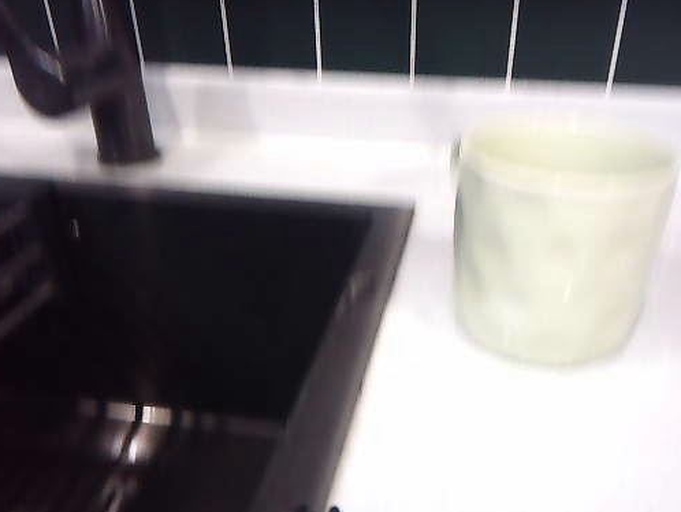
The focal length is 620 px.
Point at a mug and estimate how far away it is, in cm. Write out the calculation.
Pixel: (559, 241)
Edge pixels: (454, 239), (662, 239)
Size in the image = 662 - 454 = 208 px
Actual size ~ 8.6 cm
Distance from the camera = focal length * actual size / size in the image = 620 * 8.6 / 208 = 25.6 cm
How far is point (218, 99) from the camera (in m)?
0.536
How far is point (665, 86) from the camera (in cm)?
48.3
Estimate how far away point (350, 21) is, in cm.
49.7
